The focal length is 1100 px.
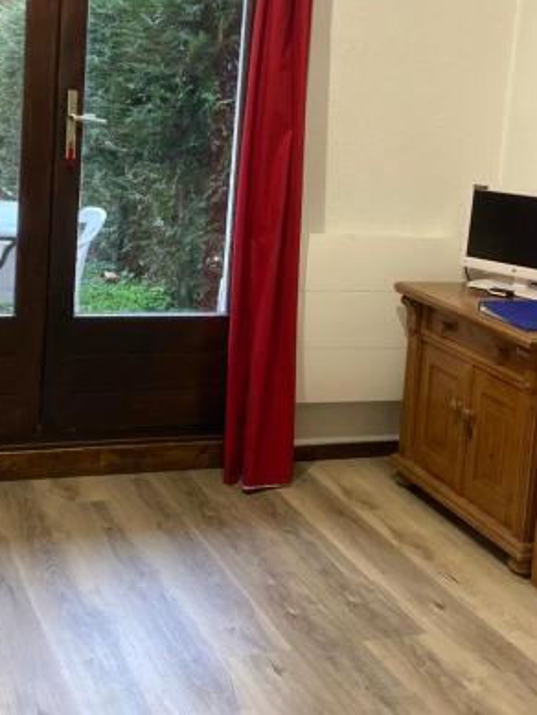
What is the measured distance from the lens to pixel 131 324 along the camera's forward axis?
12.3 feet

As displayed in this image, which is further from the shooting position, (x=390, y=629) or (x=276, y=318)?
(x=276, y=318)

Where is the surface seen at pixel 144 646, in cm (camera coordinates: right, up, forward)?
(-30, -70, 274)

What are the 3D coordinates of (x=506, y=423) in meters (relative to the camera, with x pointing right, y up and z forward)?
(0.71, -0.20, 3.32)

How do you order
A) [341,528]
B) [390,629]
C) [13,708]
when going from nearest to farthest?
[13,708], [390,629], [341,528]

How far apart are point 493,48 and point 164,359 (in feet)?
5.45

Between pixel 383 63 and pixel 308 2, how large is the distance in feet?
1.47

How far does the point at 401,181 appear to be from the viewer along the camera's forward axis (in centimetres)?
401

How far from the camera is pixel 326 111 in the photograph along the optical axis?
3.85m

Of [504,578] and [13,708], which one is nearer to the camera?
[13,708]

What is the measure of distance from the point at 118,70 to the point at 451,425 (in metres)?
1.59

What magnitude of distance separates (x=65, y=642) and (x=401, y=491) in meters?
1.52

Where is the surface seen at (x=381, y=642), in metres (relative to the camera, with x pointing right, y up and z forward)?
(0.28, -0.71, 2.83)

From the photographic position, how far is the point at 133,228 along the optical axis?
147 inches

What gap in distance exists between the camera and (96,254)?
12.1 ft

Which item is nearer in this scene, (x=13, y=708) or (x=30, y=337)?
(x=13, y=708)

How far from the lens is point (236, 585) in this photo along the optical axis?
10.1 ft

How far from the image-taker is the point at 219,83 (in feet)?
12.2

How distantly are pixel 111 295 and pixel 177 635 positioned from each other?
1.34m

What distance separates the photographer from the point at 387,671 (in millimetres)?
2689

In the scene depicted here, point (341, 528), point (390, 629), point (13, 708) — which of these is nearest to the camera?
point (13, 708)

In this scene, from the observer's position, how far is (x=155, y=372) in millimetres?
3835

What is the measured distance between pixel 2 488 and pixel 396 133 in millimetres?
1845
